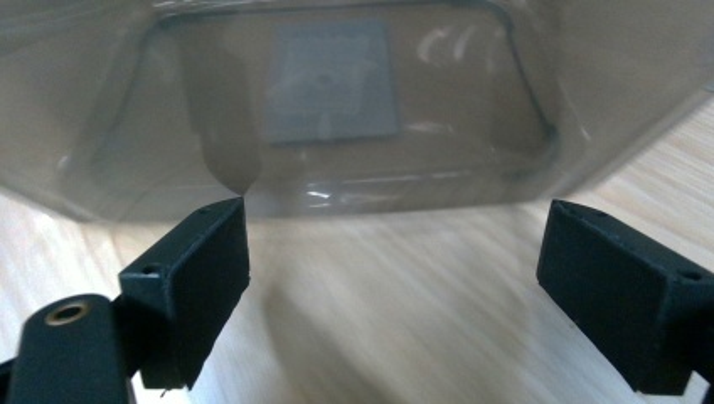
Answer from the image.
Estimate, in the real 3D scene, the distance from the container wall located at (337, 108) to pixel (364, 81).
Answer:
approx. 1.9 cm
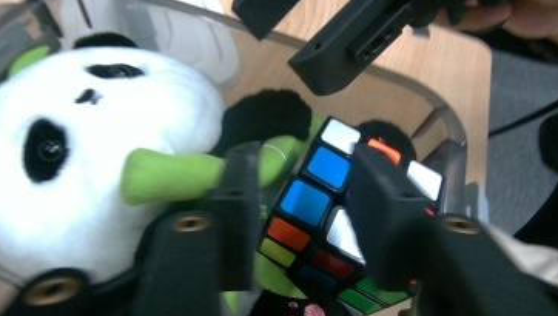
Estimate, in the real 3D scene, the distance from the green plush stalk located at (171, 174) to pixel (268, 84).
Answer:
approx. 10.0 cm
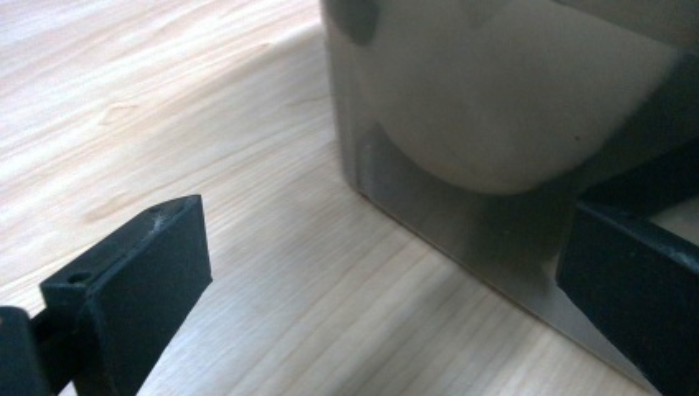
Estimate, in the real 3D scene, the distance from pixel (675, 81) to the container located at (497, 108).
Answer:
approx. 3.8 cm
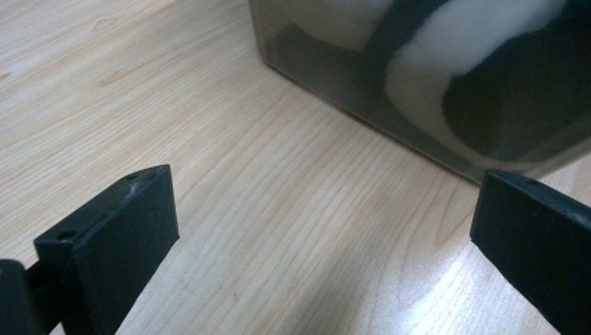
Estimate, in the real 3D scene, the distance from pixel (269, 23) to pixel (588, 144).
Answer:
approx. 16.5 cm
